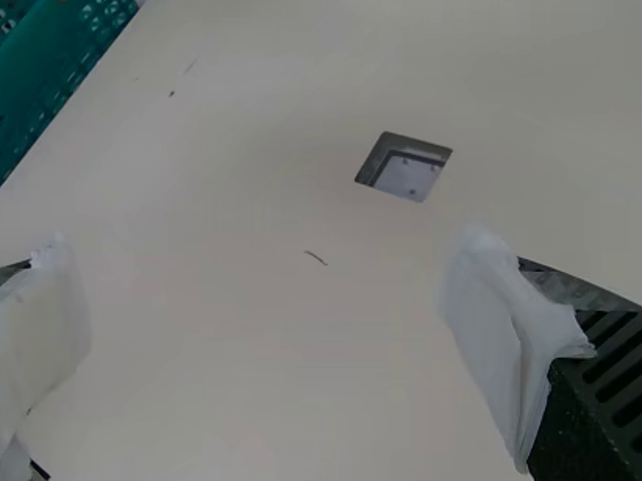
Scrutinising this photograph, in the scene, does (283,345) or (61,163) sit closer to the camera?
(283,345)

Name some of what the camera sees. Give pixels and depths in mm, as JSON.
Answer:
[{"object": "green basket", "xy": [38, 61], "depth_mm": 654}]

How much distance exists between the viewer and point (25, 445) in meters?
0.46

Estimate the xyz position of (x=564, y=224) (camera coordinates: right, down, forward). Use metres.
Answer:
(0.162, -0.010, 0.413)

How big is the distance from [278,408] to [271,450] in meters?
0.03

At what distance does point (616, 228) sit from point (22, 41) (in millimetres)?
583

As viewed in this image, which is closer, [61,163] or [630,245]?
[630,245]

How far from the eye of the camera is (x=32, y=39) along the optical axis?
0.64 metres

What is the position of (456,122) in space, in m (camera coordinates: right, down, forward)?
(0.104, -0.090, 0.478)

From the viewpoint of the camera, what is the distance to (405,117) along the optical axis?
0.50 m

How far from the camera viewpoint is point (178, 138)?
569mm

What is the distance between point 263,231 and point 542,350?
0.41m

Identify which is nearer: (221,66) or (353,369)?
(353,369)

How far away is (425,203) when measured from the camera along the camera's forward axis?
45.3cm

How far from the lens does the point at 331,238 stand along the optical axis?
464 millimetres

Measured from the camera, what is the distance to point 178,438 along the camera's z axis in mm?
424

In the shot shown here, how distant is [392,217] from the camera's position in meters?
0.46
